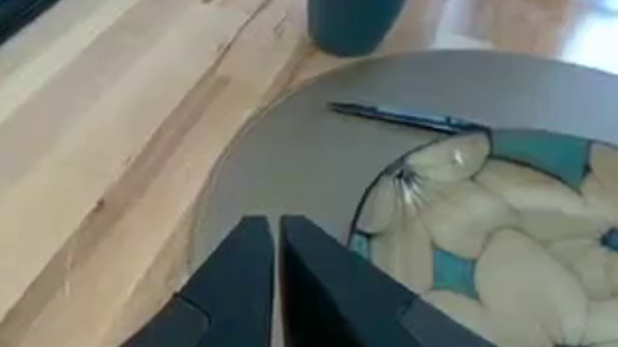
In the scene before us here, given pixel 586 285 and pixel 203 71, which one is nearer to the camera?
pixel 586 285

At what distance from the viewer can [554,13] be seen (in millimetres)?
526

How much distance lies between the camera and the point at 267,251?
0.089 meters

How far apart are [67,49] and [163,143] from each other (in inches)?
4.81

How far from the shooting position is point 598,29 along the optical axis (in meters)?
0.516

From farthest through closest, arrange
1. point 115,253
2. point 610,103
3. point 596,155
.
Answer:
1. point 610,103
2. point 596,155
3. point 115,253

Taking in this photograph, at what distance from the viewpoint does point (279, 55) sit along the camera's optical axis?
1.467 ft

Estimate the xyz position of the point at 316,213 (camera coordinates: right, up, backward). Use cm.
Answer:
(0.2, -2.1, -34.4)

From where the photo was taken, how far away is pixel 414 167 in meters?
0.345

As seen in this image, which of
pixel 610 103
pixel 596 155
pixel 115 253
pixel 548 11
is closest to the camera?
pixel 115 253

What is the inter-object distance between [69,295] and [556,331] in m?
0.216

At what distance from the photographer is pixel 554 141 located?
37.2 centimetres

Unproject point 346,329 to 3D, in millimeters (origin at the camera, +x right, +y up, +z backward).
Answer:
(3, -16, -69)

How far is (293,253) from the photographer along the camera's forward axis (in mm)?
89

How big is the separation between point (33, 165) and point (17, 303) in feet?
0.303

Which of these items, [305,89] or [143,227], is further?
[305,89]

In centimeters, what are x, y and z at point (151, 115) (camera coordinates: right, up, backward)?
(-9.6, 3.5, -38.6)

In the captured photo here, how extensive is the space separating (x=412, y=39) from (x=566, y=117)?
117mm

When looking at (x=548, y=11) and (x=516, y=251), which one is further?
(x=548, y=11)

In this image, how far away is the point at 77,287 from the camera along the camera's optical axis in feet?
0.959

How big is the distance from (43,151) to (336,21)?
0.695ft

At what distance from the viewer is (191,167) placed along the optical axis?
0.358 meters

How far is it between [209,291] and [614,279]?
0.976 ft
